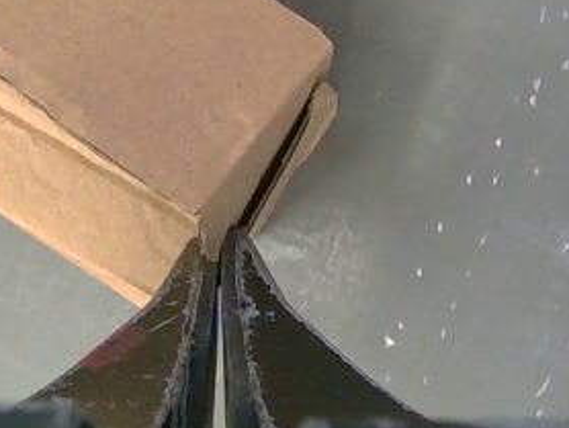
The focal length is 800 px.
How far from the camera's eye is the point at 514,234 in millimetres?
224

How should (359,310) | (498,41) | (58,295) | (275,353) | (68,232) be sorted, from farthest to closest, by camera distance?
(58,295), (359,310), (498,41), (68,232), (275,353)

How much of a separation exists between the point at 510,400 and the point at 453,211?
0.179 ft

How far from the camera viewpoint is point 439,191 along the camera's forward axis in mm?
227

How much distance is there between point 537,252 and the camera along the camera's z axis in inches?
8.78

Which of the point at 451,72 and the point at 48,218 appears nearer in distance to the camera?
the point at 48,218

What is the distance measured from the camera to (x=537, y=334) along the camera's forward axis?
0.226 meters

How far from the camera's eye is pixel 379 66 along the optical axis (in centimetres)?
22.5

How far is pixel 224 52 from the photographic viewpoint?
0.133 metres

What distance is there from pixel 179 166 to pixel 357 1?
11.9 cm

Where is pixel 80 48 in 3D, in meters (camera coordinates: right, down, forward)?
(-0.033, -0.027, 0.128)

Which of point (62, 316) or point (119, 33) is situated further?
point (62, 316)

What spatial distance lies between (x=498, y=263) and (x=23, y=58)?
0.484 ft

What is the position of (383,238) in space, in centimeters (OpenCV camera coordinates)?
(2.8, 0.7, 23.2)

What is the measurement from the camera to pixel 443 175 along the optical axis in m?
0.226

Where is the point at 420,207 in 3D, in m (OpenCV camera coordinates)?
(0.038, -0.002, 0.229)

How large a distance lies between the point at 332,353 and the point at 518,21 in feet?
0.490

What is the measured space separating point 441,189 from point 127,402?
16.2 centimetres

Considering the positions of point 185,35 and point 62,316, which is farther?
point 62,316

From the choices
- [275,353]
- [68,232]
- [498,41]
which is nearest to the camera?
[275,353]

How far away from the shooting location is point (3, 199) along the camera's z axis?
5.93 inches

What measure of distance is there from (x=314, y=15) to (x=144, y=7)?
10.2cm

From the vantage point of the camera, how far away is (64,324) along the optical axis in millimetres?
262
